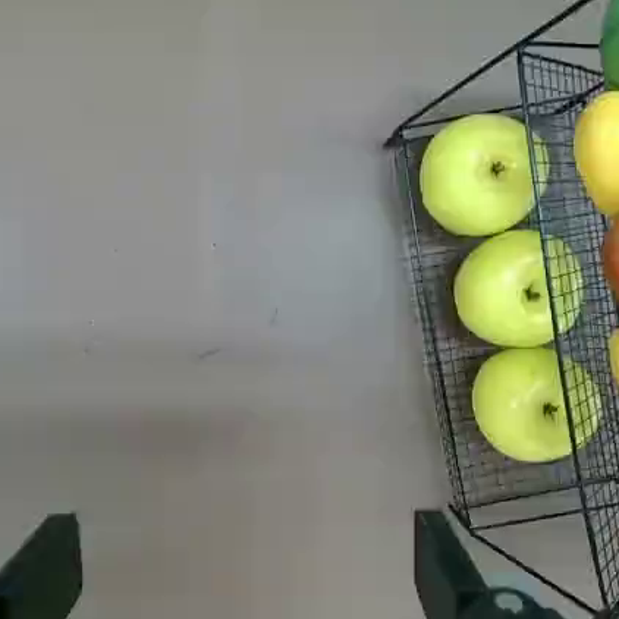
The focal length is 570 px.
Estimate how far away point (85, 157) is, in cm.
58.4
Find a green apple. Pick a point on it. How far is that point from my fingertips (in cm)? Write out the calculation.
Where the fingertips would meet: pixel (252, 515), depth ≈ 15.6 cm
Green apple: pixel (475, 175), depth ≈ 48.8 cm
Ahead = object depth − fingertip depth = 48.8 − 15.6 = 33.2 cm
Right of the fingertips ≈ 17.4 cm
Down from the fingertips ≈ -17.6 cm
Straight-line distance = √(ahead² + right² + down²) = √(33.2² + 17.4² + (-17.6)²) = 41.4 cm
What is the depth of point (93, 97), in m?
0.581
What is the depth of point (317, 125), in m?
0.584
